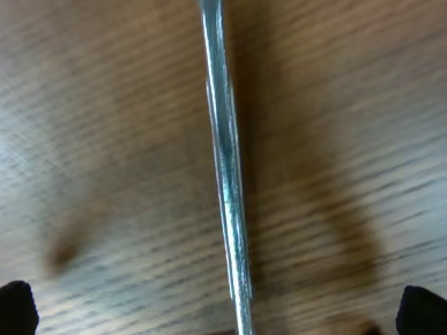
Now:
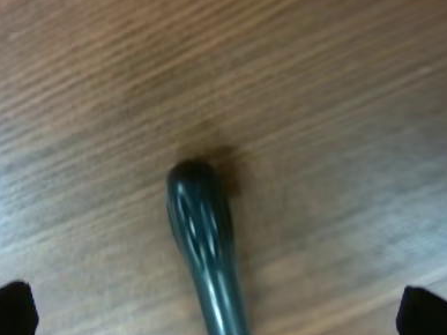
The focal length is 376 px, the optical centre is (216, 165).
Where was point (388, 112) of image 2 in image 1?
out of view
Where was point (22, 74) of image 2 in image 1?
[359, 157]
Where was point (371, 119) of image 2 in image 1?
out of view
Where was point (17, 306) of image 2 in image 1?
on the gripper
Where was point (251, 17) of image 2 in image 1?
out of view
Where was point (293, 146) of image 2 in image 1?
out of view
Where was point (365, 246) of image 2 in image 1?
out of view
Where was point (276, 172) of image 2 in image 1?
out of view
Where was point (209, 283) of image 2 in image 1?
out of view
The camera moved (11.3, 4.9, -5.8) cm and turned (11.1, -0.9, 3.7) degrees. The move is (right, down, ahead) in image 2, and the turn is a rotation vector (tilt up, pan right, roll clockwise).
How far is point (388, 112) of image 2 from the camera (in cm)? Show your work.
In image 1: out of view, so can't triangulate
Depth ≈ 15.0 cm
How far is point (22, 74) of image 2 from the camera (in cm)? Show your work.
In image 1: (359, 157)
Lens distortion: small
Corrected for the turn = (359, 157) rotated by (-11.1, 0.9, -3.7) degrees = (369, 221)
Disparity in x = 369 - 22 = 347 px
Pixels from centre = 369 - 216 = 153 px
Depth = (focal length · move right - pixels from centre · move ahead) / disparity = (376 · 11.3 - 153 · (-5.8)) / 347 = (4248.8 - (-887.4)) / 347 = 5136.2 / 347 = 14.8 cm
